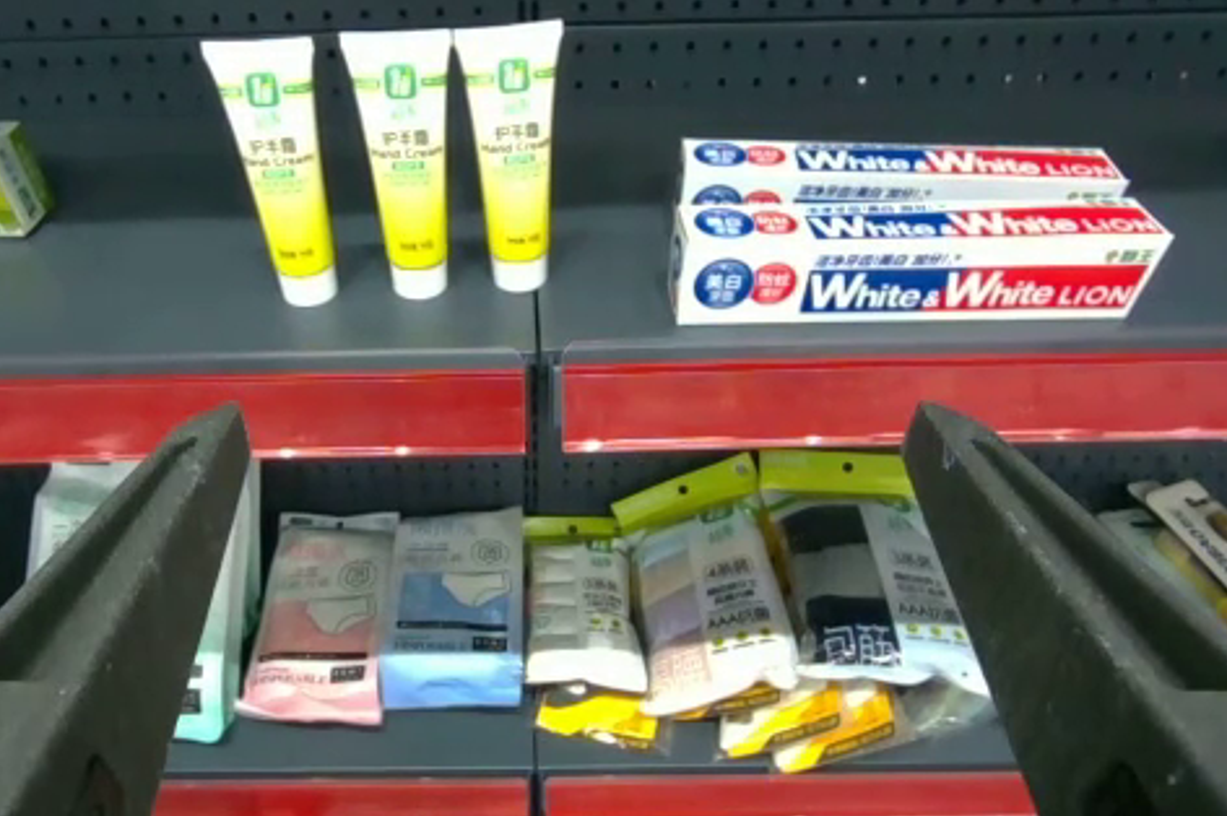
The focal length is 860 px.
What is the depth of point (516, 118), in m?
0.37
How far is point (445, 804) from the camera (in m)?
0.70
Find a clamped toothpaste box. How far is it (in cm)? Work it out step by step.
Pixel: (788, 263)
Opposite edges: (671, 265), (1160, 258)
Apparent span = sqrt((1160 - 671)**2 + (265 - 258)**2) = 489 px
Actual span ~ 21.7 cm
Distance from the camera = focal length * actual span / apparent span = 860 * 21.7 / 489 = 38.2 cm
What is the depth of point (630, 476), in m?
0.84
